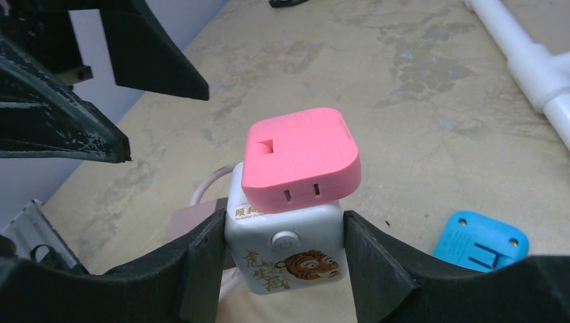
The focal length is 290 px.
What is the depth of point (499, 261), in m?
0.217
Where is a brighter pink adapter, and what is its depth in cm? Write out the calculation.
Pixel: (302, 159)
Opposite edges: (243, 172), (357, 147)
Size in pixels = √((357 − 243)² + (172 − 147)²) = 117 px
Physical size ≈ 5.3 cm
Depth = focal length × physical size ÷ size in pixels = 290 × 5.3 ÷ 117 = 13.1 cm
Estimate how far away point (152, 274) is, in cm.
7.3
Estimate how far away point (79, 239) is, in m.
0.454
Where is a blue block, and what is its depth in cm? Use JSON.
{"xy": [481, 245], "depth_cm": 22.4}
